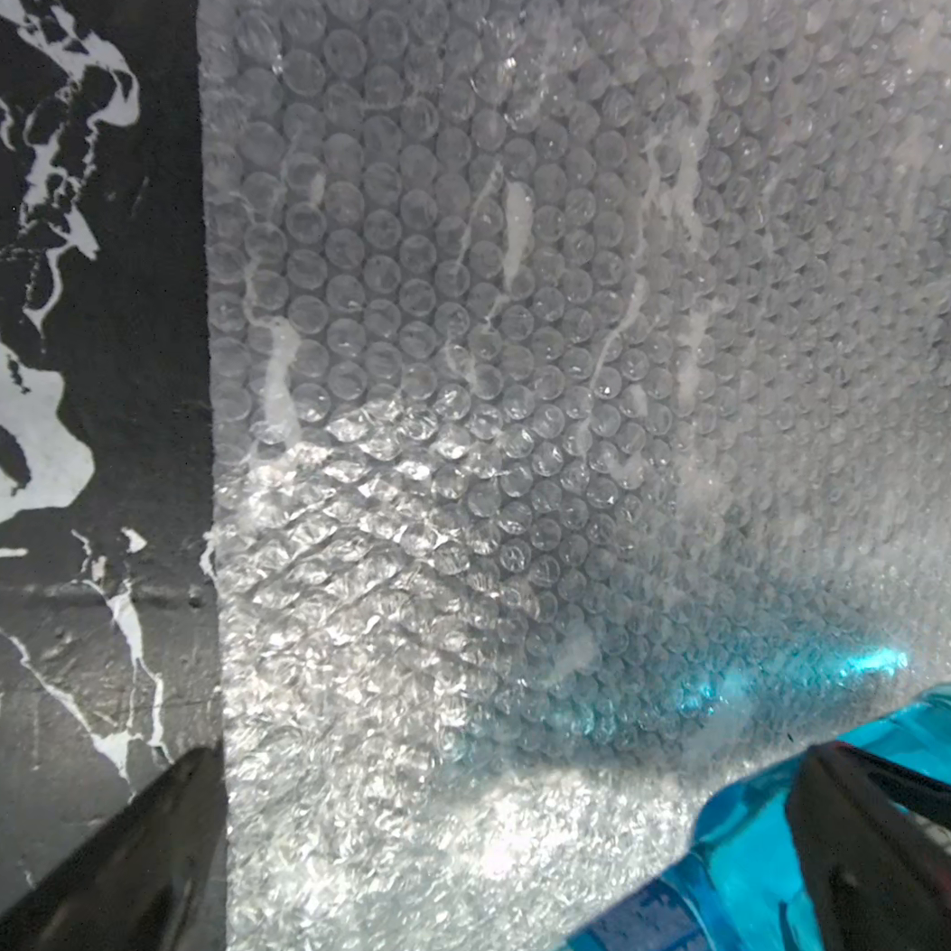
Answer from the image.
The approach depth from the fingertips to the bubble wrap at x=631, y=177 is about 5.0 in.
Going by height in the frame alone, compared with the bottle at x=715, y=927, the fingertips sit higher.
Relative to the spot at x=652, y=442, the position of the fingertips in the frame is lower.
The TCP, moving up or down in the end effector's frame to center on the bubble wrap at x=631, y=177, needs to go 2.8 in up.
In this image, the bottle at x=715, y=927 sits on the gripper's right.
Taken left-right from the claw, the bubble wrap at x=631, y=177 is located 1.4 in right.
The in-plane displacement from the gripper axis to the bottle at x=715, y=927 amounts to 2.1 in right and 3.5 in down.
